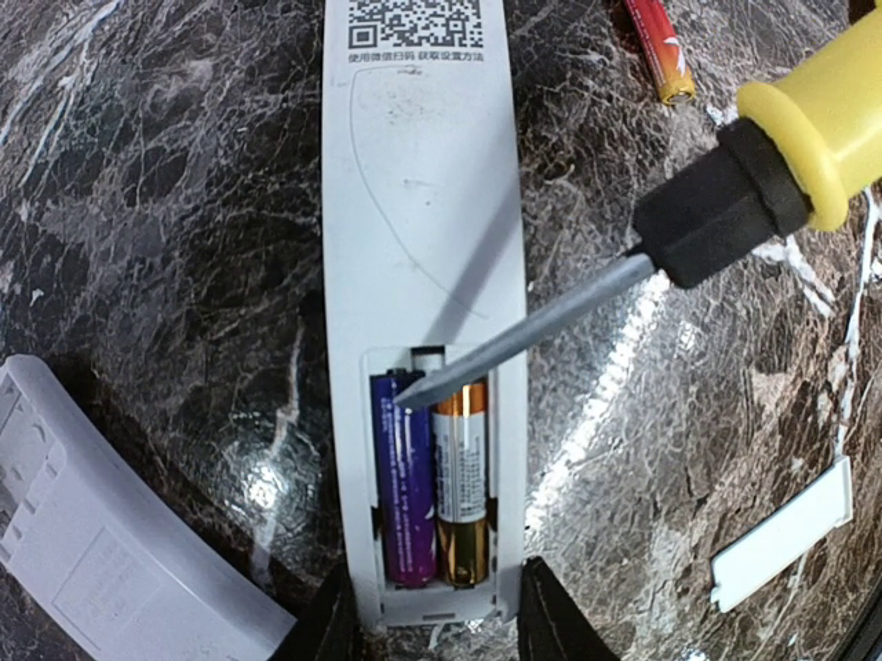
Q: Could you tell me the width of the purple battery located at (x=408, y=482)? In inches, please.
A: roughly 0.4 inches
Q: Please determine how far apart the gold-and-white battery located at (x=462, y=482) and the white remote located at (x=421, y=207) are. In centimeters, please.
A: roughly 5.0 centimeters
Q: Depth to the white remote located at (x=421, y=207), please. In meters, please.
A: roughly 0.079 meters
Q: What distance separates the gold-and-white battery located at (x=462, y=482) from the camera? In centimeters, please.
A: roughly 8.4 centimeters
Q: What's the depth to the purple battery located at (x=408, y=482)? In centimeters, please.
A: roughly 8.4 centimeters
